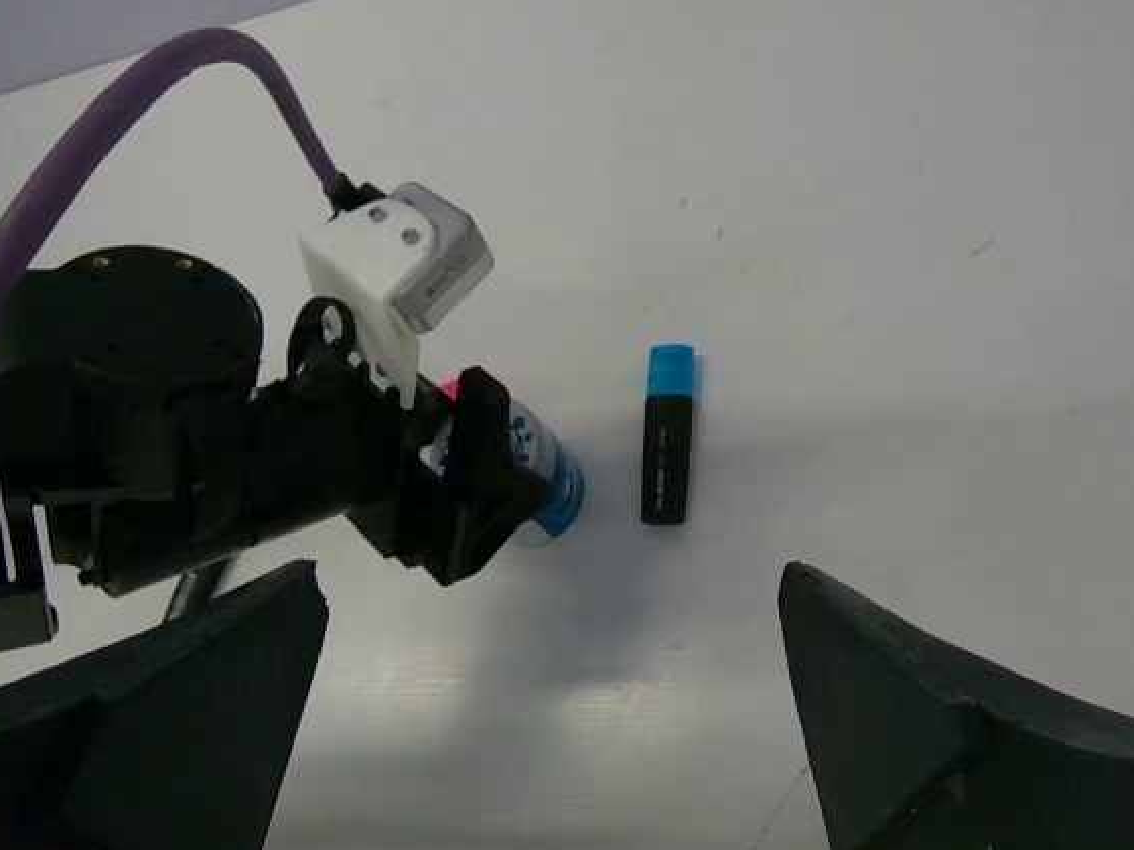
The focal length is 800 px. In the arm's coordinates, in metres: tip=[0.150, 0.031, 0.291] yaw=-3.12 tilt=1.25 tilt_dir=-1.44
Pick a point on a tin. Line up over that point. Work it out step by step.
Tin: pixel (567, 485)
Where the gripper would land: (748, 704)
Error right in the picture ~ -0.084 m
Error up in the picture ~ 0.113 m
Picture right, in the arm's axes = (cos(yaw), sin(yaw)) = (cos(-3.12), sin(-3.12)) = (-1.000, -0.022)
Picture up, in the arm's axes = (-sin(yaw), cos(yaw)) = (0.022, -1.000)
Move = error right * picture right + error up * picture up = -0.084 * (-1.000, -0.022) + 0.113 * (0.022, -1.000) = (0.086, -0.111) m
Target = tip + move = (0.150, 0.031) + (0.086, -0.111) = (0.236, -0.080) m
Distance to move = sqrt(0.086**2 + (-0.111)**2) = 0.140 m
Lined up before moving (within 0.02 m)? 0.140 >= 0.02, so no
